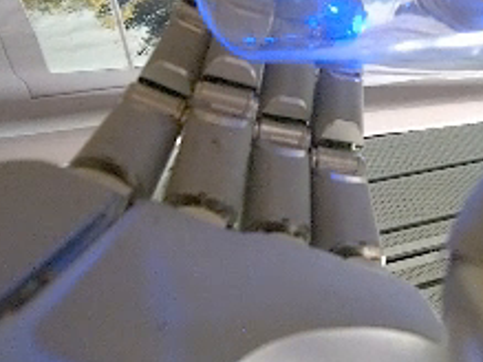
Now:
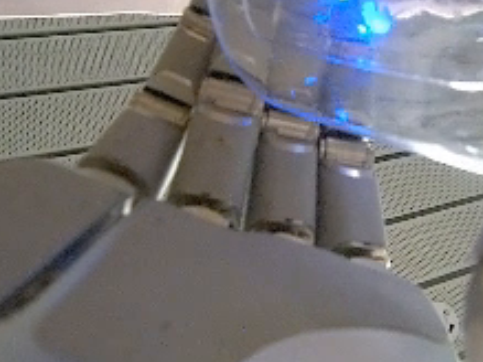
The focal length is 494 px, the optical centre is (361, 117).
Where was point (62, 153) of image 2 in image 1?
hidden
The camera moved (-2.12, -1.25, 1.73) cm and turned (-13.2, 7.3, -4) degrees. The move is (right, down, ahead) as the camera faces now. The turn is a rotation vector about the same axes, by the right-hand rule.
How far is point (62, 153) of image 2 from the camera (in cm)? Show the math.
In image 1: hidden, so can't triangulate
Depth ≈ 134.9 cm
